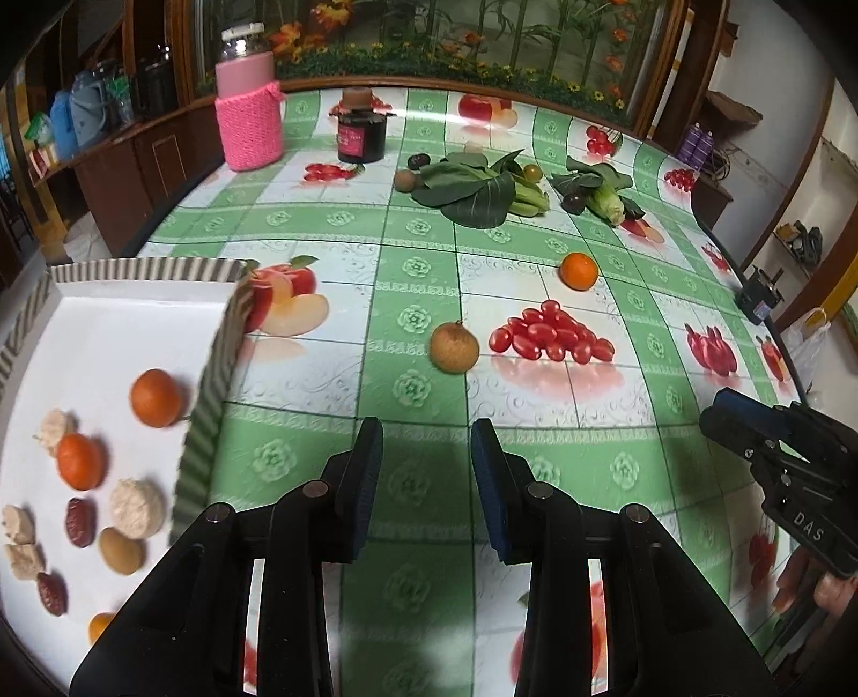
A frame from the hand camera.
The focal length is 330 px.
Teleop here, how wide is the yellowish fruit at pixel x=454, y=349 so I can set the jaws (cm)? 2.8 cm.
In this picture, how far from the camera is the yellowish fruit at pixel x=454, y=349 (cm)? 17.1 cm.
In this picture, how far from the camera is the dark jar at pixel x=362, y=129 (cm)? 29.8 cm.
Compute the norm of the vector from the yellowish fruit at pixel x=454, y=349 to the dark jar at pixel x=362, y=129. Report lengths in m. 0.284 m.
